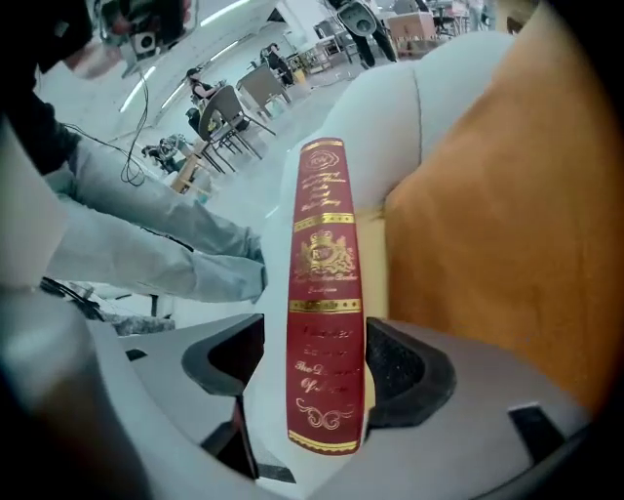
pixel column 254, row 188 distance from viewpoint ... 113.5 centimetres
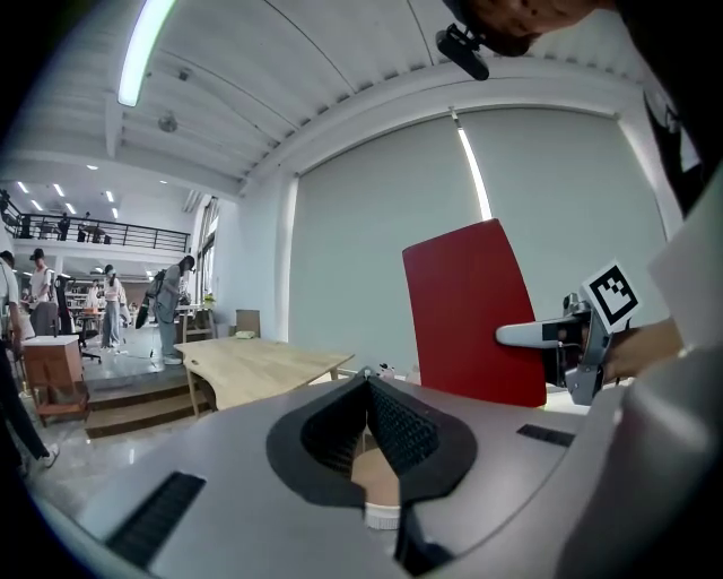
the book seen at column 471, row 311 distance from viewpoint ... 21.9 centimetres
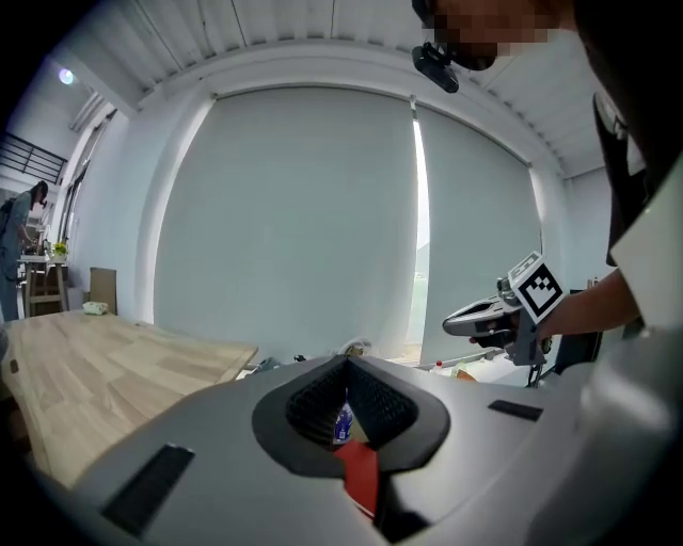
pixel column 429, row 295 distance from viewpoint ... 93.0 centimetres
